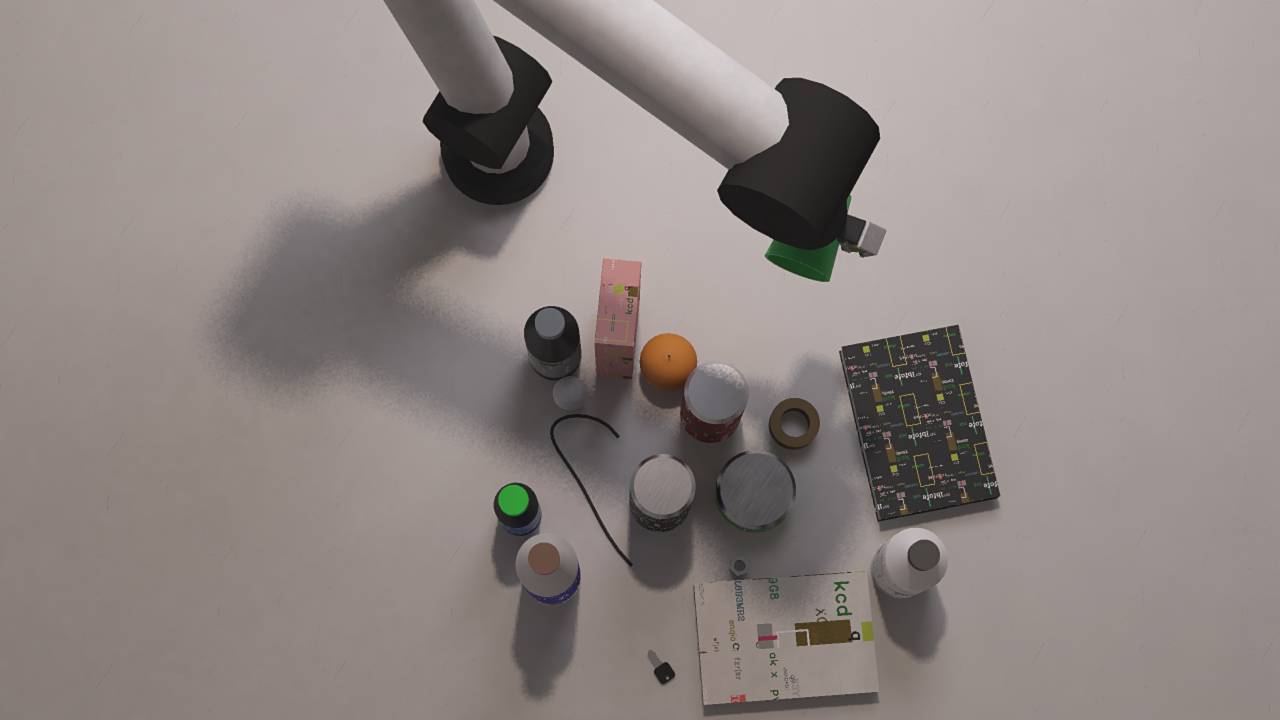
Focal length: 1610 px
<question>Find the distance between the bottle at (517, 509) and the camera. Give it in meters. A rough figure will do.</question>
<answer>1.6</answer>
<question>What's the depth to the point at (922, 536) in meters? A rough figure will do.</question>
<answer>1.6</answer>
<question>what is distance of the point at (878, 527) to the camera
Give it in meters. A rough figure will do.</question>
<answer>1.7</answer>
<question>Quick one: the point at (798, 182) nearer the lens than the point at (815, 605)? Return a boolean.</question>
<answer>true</answer>
